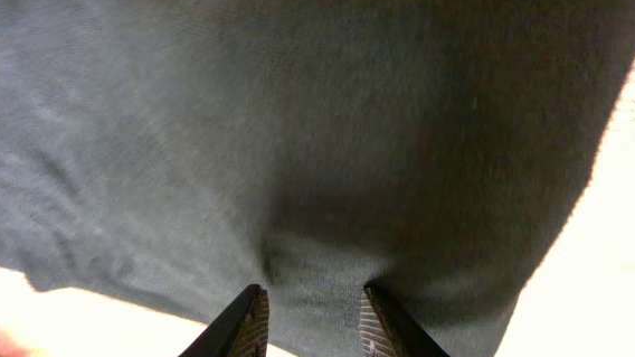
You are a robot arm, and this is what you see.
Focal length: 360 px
Q1. which is deeper point (379, 159) or point (442, 40)
Reply in plain English.
A1. Point (379, 159) lies farther out.

Q2. Work out how far point (584, 85) is from the camera's viewpoint. Reply in plain English.
A2. Maybe 88 mm.

Q3. Point (112, 329) from point (584, 85), distance? Reply in plain English.
A3. They're about 281 mm apart.

Q4. Tell me how far into the scene point (111, 222) sits, measured from the camera. Reply in plain English.
A4. It's roughly 170 mm from the lens.

Q5. Out of point (112, 329) and point (377, 214), which one is the farther away? Reply in plain English.
A5. I'd go with point (112, 329).

Q6. How far is point (442, 40) away from point (379, 159)? Reply in plain English.
A6. It comes to 37 mm.

Q7. Please tell me the depth of point (332, 57) as seen from the camera. Reply in plain English.
A7. 97 mm, roughly.

